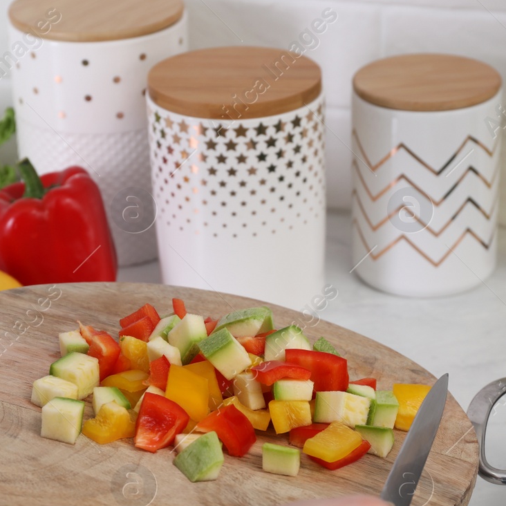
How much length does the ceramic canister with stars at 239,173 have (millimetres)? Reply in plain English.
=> Judging from the image, the ceramic canister with stars at 239,173 is about 149 mm long.
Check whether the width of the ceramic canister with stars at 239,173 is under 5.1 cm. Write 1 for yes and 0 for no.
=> 0
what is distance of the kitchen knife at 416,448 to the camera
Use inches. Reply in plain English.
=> The kitchen knife at 416,448 has a depth from the camera of 28.5 in.
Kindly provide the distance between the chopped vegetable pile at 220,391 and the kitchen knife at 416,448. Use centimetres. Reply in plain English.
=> A string stretched from the chopped vegetable pile at 220,391 to the kitchen knife at 416,448 would measure 12.3 cm.
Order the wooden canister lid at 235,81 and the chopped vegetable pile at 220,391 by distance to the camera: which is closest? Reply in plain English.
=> Looking at the wooden canister lid at 235,81 and the chopped vegetable pile at 220,391, what sits nearer the lens is the chopped vegetable pile.
